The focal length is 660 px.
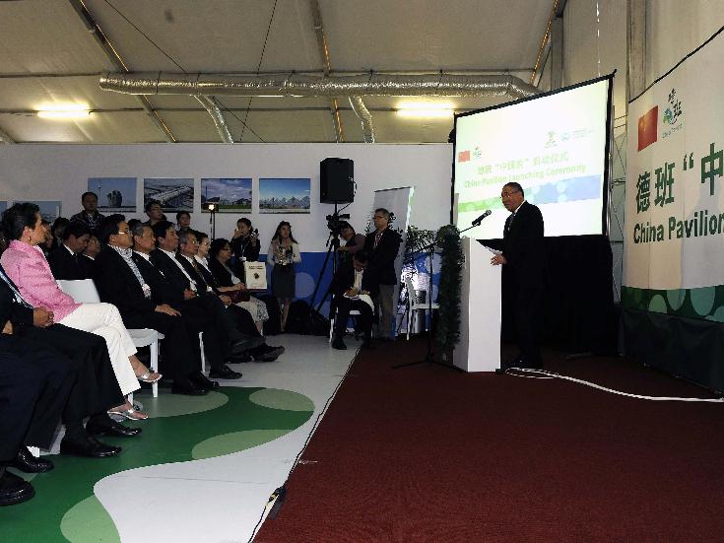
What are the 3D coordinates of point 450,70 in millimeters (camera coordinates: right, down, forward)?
(1487, -3367, 11009)

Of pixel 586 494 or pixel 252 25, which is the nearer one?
pixel 586 494

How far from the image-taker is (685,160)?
4981 millimetres

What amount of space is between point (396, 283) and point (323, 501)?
5.47 m

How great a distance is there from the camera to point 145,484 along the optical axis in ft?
8.28

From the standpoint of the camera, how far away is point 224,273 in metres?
6.94

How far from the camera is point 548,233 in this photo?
6398 millimetres

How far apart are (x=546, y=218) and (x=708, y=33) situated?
7.09 feet

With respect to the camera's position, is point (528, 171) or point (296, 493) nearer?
point (296, 493)

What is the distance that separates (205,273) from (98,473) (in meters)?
3.36

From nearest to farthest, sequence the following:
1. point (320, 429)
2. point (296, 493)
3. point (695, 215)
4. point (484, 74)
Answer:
point (296, 493)
point (320, 429)
point (695, 215)
point (484, 74)

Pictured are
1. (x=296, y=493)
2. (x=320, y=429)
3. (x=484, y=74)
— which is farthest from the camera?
(x=484, y=74)

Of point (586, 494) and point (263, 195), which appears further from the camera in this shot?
point (263, 195)

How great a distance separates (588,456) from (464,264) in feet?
8.80

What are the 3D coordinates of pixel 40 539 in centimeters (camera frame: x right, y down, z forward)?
(-97, 81, 200)

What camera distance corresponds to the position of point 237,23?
9.98 metres

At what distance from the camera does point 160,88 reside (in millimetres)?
10576

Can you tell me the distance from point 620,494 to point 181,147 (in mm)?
8176

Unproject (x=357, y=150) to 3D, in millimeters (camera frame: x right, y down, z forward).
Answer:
(-67, -1700, 9236)

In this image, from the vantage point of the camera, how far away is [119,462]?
282cm

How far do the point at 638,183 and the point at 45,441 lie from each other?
17.4 ft

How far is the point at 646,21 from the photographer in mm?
6274

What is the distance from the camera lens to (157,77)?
1058 centimetres
